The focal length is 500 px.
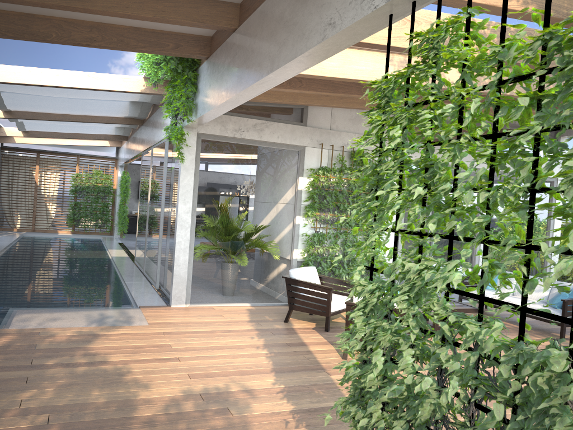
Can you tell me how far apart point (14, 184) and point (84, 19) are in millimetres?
15176

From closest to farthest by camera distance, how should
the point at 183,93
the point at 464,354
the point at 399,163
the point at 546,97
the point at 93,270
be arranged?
1. the point at 546,97
2. the point at 464,354
3. the point at 399,163
4. the point at 183,93
5. the point at 93,270

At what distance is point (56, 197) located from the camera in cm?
1959

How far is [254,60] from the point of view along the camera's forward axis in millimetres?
4483

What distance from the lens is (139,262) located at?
11.4 m

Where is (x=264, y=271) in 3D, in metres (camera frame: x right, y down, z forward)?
(-0.36, 0.92, 8.08)

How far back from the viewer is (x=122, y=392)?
4109 mm

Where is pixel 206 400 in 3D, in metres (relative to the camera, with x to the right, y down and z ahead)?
(-0.65, 1.52, 4.07)

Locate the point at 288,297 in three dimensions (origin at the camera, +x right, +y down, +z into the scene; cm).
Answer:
(3, 116, 697)

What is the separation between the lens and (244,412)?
3.88m

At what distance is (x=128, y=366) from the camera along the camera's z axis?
4.74m

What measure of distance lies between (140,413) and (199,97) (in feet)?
13.5

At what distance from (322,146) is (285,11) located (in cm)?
445

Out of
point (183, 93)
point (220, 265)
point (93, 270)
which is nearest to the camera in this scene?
point (183, 93)

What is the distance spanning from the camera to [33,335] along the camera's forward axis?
5.53m

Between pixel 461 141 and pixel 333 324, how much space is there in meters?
5.37

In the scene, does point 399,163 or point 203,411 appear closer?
point 399,163

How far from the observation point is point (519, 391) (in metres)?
1.78

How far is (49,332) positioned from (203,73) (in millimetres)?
3629

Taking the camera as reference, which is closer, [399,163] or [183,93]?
[399,163]

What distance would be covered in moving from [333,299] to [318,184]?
2.13 m

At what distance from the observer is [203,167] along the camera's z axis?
7.62 meters

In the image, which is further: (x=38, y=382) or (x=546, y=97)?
(x=38, y=382)
